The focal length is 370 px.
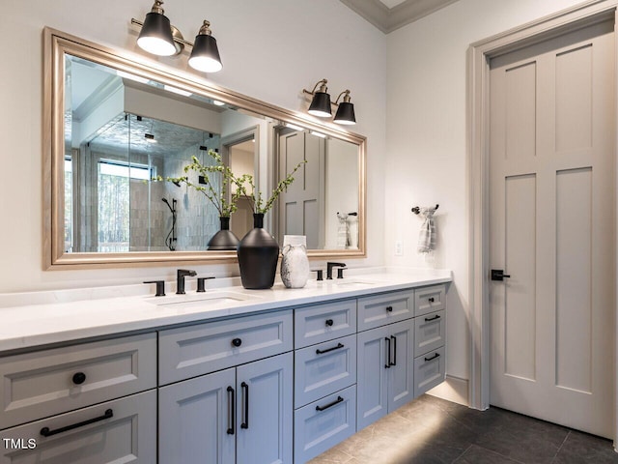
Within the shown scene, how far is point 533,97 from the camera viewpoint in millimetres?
2383

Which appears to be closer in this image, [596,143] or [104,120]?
[104,120]

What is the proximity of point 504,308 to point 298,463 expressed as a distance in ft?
5.64

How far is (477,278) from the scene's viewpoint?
251 cm

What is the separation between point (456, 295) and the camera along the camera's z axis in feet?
8.56

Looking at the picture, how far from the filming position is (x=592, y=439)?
2.09 m

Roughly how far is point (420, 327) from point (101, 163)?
1.93 meters

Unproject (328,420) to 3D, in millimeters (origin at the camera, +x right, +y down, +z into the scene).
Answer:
(89, 849, 1670)

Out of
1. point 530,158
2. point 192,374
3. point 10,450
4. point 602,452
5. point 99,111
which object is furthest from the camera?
point 530,158

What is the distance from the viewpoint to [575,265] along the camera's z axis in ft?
7.23

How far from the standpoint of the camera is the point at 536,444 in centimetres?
206

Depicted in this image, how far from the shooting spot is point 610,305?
207 cm

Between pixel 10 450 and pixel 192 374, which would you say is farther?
pixel 192 374

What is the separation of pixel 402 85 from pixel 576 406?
8.15 feet

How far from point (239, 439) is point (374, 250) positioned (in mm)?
1872

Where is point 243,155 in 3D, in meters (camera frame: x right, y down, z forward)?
(-0.37, -0.43, 2.09)

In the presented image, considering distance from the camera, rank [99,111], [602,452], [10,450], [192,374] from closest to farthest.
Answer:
[10,450]
[192,374]
[99,111]
[602,452]

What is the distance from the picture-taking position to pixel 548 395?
2285 mm

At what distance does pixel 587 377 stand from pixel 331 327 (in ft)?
5.34

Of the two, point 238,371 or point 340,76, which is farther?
point 340,76

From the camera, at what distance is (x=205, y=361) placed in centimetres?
125

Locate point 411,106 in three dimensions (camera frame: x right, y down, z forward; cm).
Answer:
(81, -98, 292)

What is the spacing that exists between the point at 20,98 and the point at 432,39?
2640 millimetres
